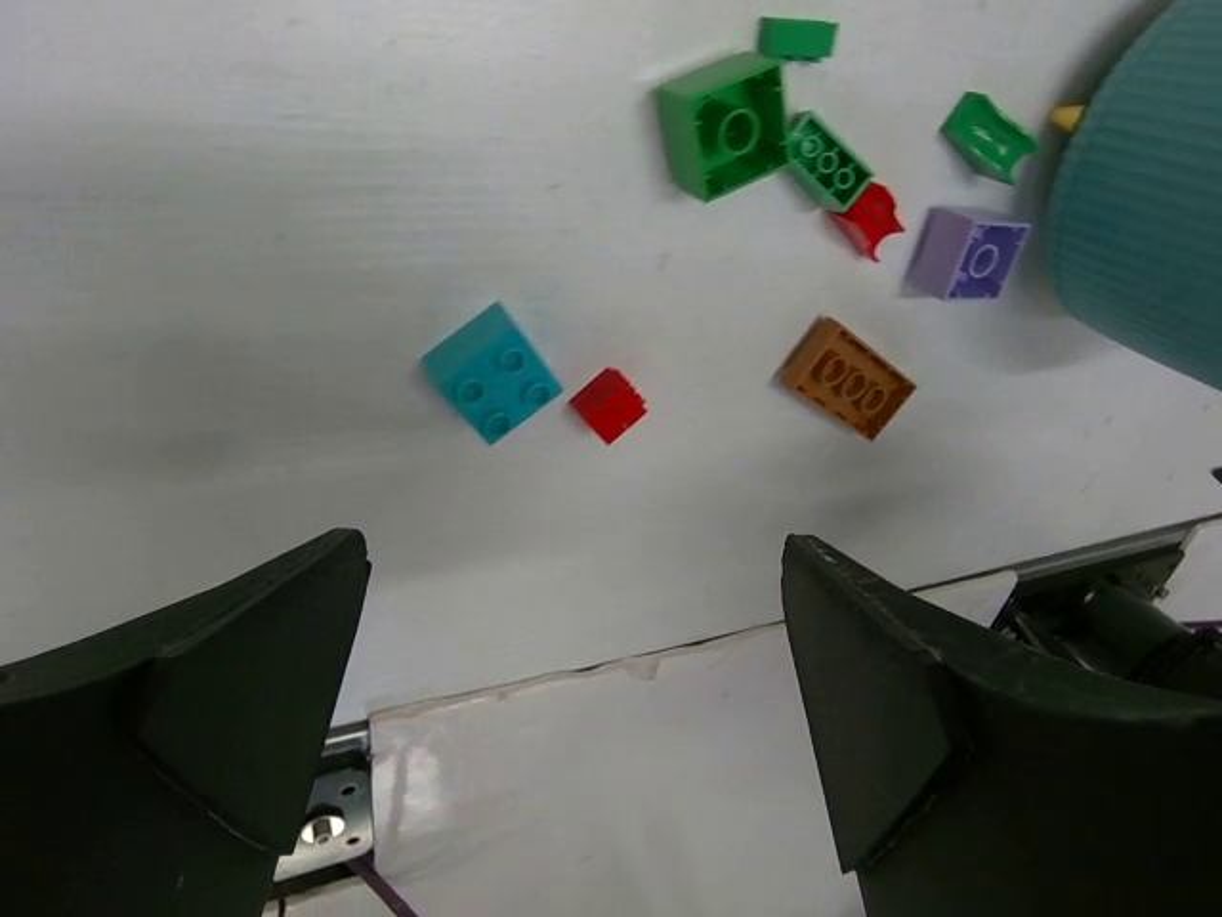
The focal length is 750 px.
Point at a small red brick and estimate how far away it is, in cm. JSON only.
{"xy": [608, 405], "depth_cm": 26.7}
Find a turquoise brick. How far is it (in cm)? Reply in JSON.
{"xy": [493, 371], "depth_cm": 23.5}
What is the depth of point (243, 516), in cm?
24.9
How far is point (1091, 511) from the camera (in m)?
0.491
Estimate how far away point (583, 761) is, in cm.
40.6
